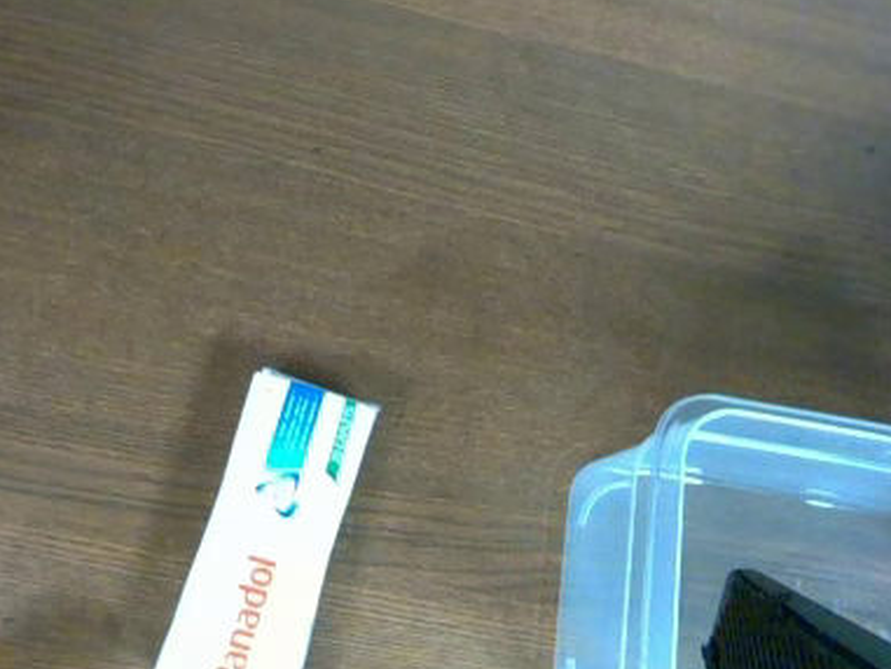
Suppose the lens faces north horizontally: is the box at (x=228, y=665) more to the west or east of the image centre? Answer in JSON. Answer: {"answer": "west"}
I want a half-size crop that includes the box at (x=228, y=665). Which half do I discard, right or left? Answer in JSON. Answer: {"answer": "right"}
